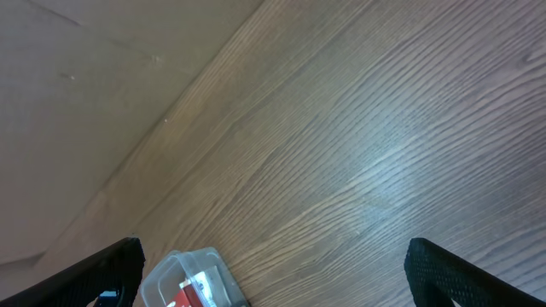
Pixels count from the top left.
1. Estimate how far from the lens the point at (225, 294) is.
51.3 cm.
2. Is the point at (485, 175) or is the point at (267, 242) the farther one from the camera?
The point at (267, 242).
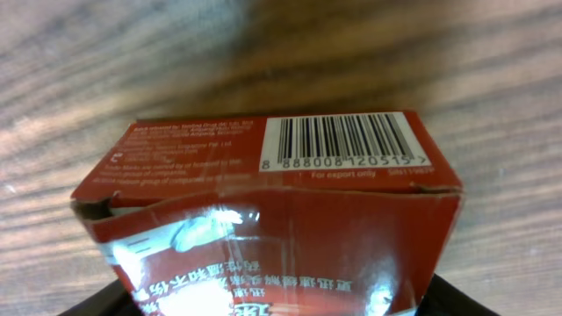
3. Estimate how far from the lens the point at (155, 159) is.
6.0 cm.
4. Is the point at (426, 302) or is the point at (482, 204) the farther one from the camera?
The point at (482, 204).
